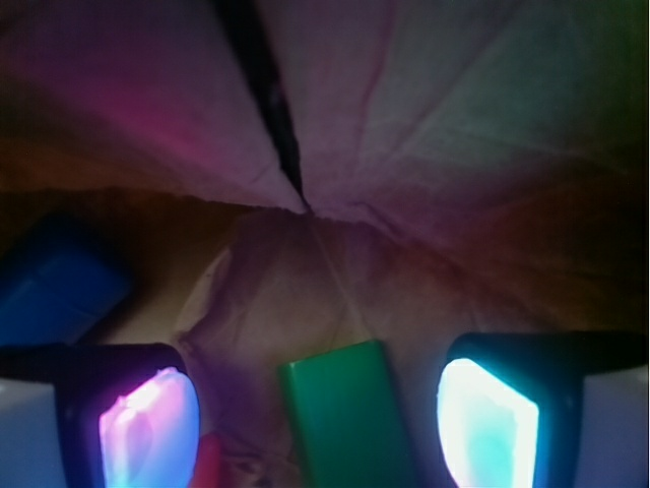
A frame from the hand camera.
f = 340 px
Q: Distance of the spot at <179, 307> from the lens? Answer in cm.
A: Somewhere near 10.7 cm.
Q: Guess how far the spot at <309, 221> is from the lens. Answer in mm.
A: It's roughly 115 mm from the lens.
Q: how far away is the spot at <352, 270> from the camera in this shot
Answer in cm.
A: Close to 11.1 cm.
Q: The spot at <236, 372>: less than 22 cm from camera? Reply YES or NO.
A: YES
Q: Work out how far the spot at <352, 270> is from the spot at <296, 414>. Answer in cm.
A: ~4.7 cm
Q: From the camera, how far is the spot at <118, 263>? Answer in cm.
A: Depth: 10.1 cm.
